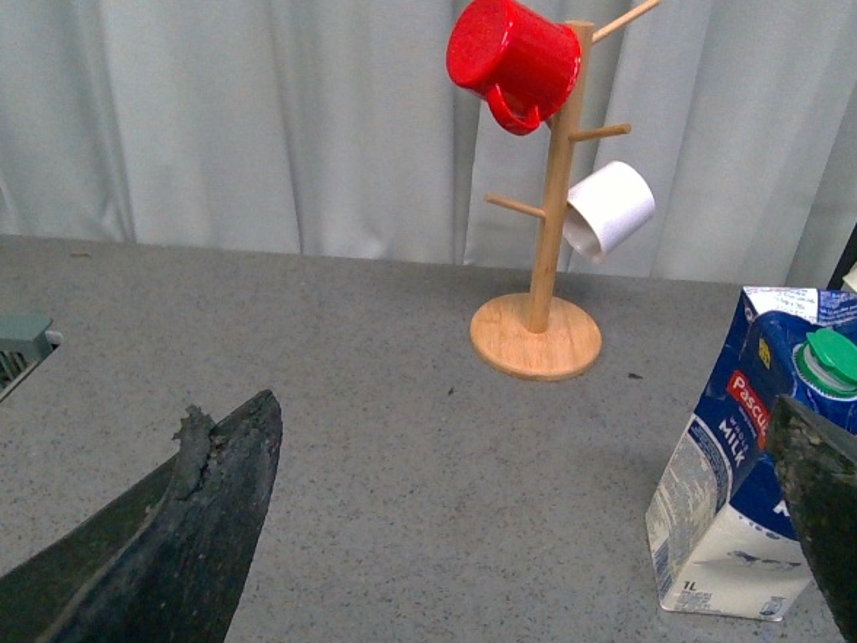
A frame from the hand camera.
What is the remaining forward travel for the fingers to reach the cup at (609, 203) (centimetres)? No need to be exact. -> approximately 40 centimetres
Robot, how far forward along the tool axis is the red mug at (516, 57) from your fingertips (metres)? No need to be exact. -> approximately 0.33 metres
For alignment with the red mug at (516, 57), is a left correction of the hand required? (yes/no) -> no
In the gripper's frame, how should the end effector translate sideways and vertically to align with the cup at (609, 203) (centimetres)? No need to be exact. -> 12 centimetres right and 10 centimetres down
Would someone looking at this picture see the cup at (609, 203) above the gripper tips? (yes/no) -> yes
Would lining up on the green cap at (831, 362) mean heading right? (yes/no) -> yes
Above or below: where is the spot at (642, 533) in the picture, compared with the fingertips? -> below
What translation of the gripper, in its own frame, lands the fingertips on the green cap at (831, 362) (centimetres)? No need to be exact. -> 15 centimetres right, 8 centimetres down and 13 centimetres forward
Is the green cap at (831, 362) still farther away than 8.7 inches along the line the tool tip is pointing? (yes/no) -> no
